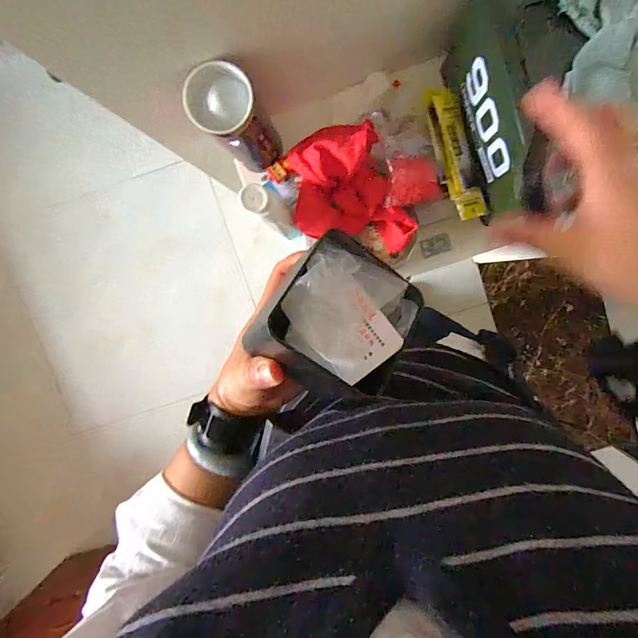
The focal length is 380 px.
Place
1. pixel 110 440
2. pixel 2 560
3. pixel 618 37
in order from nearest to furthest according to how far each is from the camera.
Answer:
pixel 618 37
pixel 2 560
pixel 110 440

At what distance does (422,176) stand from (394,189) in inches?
1.49

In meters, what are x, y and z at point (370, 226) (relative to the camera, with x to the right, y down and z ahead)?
(0.070, -0.120, 0.474)

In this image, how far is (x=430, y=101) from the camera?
0.441 m

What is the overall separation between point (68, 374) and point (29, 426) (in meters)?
0.336

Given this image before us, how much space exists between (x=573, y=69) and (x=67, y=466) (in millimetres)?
2119

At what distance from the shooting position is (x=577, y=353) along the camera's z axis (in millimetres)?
272

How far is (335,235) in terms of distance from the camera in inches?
8.46

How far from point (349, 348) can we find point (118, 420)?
190.8cm

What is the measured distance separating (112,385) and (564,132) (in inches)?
73.30

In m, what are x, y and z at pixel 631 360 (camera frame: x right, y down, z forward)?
(0.224, 0.028, 0.246)

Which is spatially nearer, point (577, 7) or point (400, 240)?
point (577, 7)

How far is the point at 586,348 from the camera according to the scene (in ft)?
0.873

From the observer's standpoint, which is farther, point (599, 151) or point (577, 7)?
point (577, 7)

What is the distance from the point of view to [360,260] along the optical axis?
0.220 m

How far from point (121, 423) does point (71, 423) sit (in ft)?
0.639

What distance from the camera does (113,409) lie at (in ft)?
5.859

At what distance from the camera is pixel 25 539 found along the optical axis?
1.627 m

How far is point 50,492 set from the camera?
1720mm

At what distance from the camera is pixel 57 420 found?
169.2cm

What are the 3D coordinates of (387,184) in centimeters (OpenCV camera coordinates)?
(8.7, -16.6, 44.7)

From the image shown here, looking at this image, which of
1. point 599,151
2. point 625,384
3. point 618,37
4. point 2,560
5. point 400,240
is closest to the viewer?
point 599,151

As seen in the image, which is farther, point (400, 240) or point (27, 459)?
point (27, 459)
